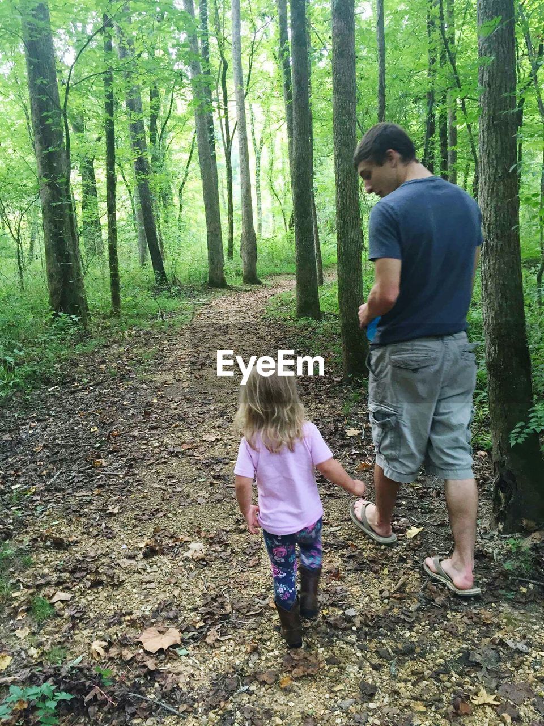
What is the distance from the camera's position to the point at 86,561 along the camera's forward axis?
139 inches

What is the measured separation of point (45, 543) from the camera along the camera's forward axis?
12.3ft

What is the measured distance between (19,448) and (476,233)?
5.37 m

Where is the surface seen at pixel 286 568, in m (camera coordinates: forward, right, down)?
(2.46, 0.08, 1.08)

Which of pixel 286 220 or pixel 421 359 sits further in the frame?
pixel 286 220

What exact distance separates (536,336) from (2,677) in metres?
5.86

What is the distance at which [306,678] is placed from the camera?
2377mm

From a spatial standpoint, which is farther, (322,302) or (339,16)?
(322,302)

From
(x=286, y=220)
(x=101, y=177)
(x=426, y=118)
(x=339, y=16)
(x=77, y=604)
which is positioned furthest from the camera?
(x=286, y=220)

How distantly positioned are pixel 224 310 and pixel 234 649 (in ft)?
35.2

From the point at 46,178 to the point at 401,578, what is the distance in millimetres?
9378

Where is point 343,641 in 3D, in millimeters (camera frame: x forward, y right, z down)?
(2588, 393, 1535)

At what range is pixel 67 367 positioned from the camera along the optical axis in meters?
7.89

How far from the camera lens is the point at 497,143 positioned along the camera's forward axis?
2.98m

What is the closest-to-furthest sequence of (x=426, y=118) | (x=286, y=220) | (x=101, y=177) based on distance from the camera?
(x=426, y=118) → (x=101, y=177) → (x=286, y=220)

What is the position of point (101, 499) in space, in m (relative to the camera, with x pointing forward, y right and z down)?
(4.41, -1.61, 1.28)

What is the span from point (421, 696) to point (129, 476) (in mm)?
3408

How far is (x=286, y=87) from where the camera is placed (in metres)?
12.0

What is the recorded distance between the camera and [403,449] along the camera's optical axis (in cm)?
270

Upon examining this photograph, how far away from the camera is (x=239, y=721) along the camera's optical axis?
2.19 m

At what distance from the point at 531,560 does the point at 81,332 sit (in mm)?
8608

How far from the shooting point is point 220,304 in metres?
13.8

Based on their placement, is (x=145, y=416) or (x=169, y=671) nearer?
(x=169, y=671)
